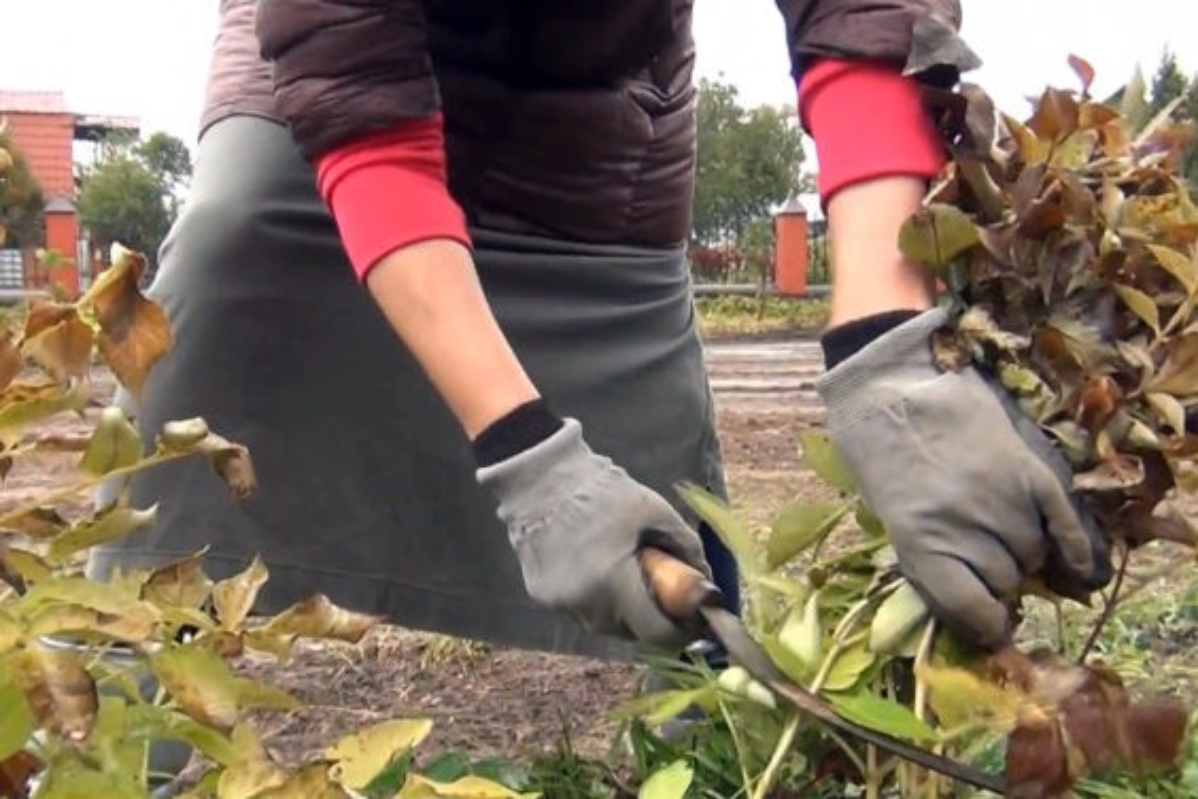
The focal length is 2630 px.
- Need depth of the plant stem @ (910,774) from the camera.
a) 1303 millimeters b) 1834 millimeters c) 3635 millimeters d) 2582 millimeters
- a
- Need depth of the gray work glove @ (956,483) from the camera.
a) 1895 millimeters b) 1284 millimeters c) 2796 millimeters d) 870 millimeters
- b
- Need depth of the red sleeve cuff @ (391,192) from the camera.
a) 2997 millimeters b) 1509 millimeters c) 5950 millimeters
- b
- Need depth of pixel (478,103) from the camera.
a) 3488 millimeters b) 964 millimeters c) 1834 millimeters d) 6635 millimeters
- c
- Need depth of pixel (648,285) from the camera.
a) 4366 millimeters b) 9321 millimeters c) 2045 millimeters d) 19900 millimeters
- c
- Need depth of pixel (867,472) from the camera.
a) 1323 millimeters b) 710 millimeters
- a
